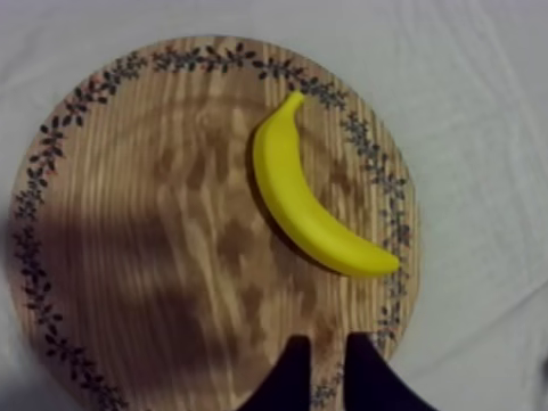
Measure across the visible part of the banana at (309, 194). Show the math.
Actual size ≈ 13.5 cm
Endpoints: (265, 118), (357, 277)
Size in pixels = √((357 − 265)² + (277 − 118)²) = 184 px
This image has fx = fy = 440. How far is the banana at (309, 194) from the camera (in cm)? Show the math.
Distance from the camera = focal length × actual size ÷ size in pixels = 440 × 13.5 ÷ 184 = 32.3 cm
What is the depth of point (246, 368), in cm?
32.2
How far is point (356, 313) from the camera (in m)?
0.338
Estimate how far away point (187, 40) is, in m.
0.333
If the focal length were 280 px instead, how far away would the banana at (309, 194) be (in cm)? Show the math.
Distance from the camera = focal length × actual size ÷ size in pixels = 280 × 13.5 ÷ 184 = 20.5 cm
